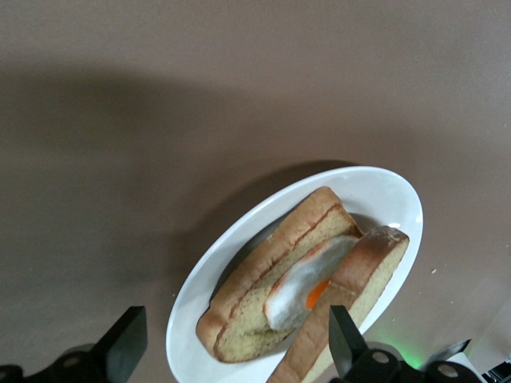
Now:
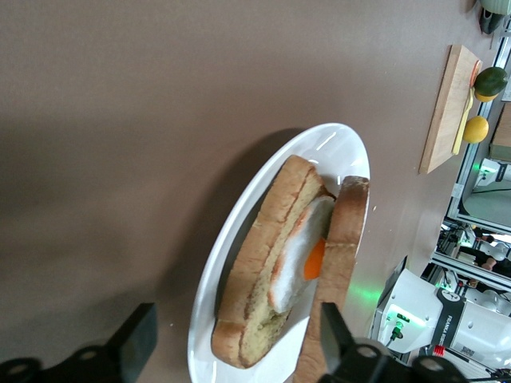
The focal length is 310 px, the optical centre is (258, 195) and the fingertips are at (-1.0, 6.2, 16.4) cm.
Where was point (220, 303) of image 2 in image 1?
[215, 294]
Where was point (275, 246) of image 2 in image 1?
[281, 264]
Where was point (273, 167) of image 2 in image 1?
[297, 191]
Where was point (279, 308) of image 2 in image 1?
[271, 323]
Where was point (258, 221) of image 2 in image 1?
[272, 236]
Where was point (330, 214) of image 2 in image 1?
[345, 255]
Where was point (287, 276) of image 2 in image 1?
[285, 297]
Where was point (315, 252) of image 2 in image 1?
[321, 286]
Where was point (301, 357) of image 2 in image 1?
[272, 377]
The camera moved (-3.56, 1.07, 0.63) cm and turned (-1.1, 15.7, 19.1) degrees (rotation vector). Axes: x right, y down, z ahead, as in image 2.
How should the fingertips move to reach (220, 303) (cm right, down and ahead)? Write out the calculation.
Match in image 1: (215, 294)
Lens distortion: small
Without the rotation = (215, 294) rotated by (1.1, -15.7, -19.1) degrees = (162, 317)
Shift in x = 162 − 220 = -58 px
Pixels from centre = 162 − 258 = -96 px
Depth = (focal length × move right − pixels from centre × move ahead) / shift = (310 × (-3.56) − (-96) × 0.63) / (-58) = (-1103.6 − (-60.48)) / (-58) = -1043.12 / (-58) = 18.0 cm
Right of the camera = (x − centre x) × depth / focal length = (220 − 258) × 18.0 / 310 = -2.2 cm
Down from the camera = (y − centre y) × depth / focal length = (303 − 195) × 18.0 / 310 = 6.3 cm
From the fingertips = (right, down, depth) − fingertips = (-2.2, 6.3, 18.0) − (-1.0, 6.2, 16.4) = (-1.2, 0.1, 1.6) cm
Between the fingers? maybe
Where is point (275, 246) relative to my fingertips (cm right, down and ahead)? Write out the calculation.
Match in image 1: (281, 264)
Lens distortion: small
Without the rotation = (281, 264) rotated by (1.1, -15.7, -19.1) degrees = (218, 261)
Shift in x = 218 − 275 = -57 px
Pixels from centre = 218 − 258 = -40 px
Depth = (focal length × move right − pixels from centre × move ahead) / shift = (310 × (-3.56) − (-40) × 0.63) / (-57) = (-1103.6 − (-25.2)) / (-57) = -1078.4 / (-57) = 18.9 cm
Right of the camera = (x − centre x) × depth / focal length = (275 − 258) × 18.9 / 310 = 1.0 cm
Down from the camera = (y − centre y) × depth / focal length = (246 − 195) × 18.9 / 310 = 3.1 cm
From the fingertips = (right, down, depth) − fingertips = (1.0, 3.1, 18.9) − (-1.0, 6.2, 16.4) = (2.0, -3.1, 2.5) cm
Between the fingers? no
